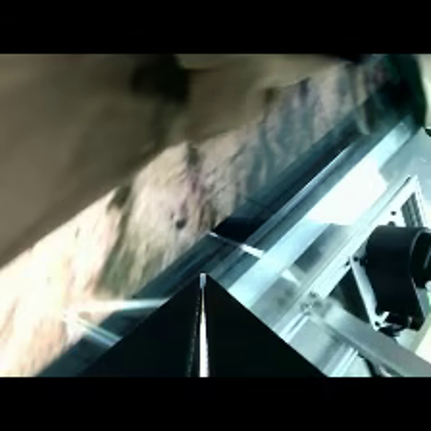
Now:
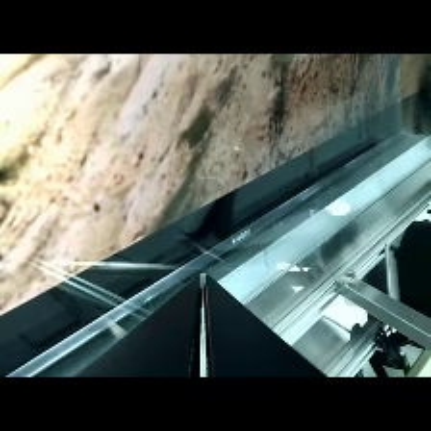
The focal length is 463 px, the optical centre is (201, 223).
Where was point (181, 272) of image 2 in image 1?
hidden
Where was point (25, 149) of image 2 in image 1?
out of view
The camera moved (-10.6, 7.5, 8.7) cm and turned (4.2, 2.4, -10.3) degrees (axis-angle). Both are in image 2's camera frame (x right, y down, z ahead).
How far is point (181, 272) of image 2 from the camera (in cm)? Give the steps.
Same point in image 1: hidden, so can't triangulate
Estimated depth ≈ 45.0 cm
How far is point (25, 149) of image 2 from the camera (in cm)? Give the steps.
Same point in image 1: out of view, so can't triangulate
Estimated depth ≈ 33.5 cm
